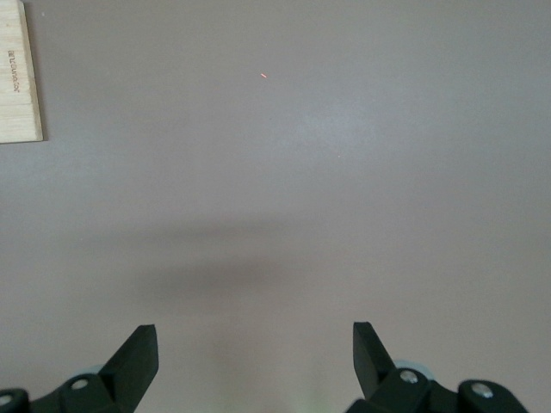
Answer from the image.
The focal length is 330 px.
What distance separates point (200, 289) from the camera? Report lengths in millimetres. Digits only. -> 641
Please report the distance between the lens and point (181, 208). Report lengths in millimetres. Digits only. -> 621
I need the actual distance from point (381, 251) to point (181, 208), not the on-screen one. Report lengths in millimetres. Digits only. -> 383
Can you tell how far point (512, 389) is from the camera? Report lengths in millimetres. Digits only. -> 651
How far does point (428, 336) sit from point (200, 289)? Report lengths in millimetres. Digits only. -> 451
